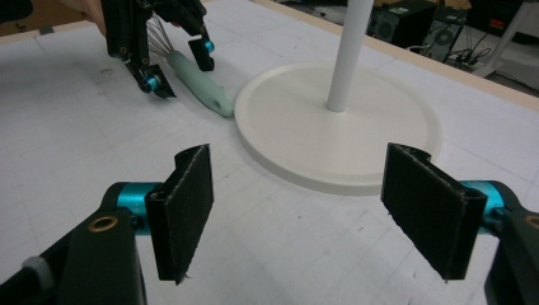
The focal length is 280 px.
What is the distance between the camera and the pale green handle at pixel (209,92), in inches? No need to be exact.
12 inches
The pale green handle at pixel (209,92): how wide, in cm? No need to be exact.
2 centimetres
